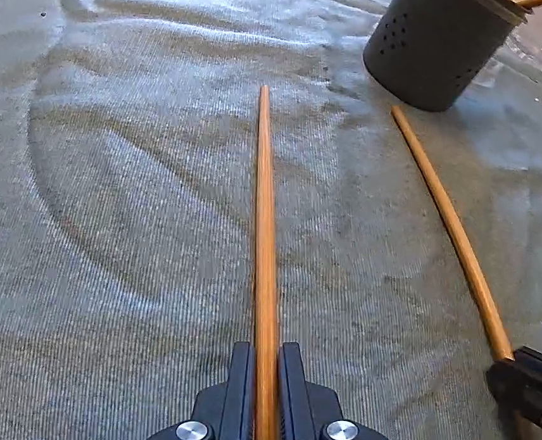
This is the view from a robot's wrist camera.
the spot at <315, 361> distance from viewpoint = 0.13 m
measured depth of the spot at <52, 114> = 0.16 m
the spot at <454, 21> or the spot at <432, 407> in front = the spot at <432, 407>
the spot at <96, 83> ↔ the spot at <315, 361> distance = 0.17 m
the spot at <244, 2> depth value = 0.26 m
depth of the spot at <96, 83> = 0.18 m
